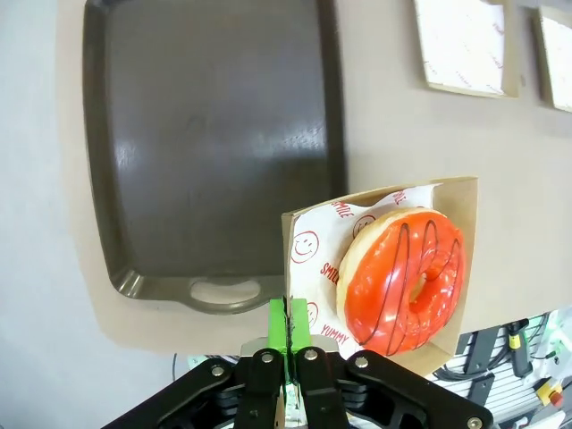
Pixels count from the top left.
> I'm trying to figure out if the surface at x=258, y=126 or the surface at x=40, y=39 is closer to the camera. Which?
the surface at x=258, y=126
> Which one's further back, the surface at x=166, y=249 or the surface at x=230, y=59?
the surface at x=166, y=249
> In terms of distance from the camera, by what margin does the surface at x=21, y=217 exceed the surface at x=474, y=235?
approx. 105.8cm
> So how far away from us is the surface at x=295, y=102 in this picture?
approx. 32.4cm
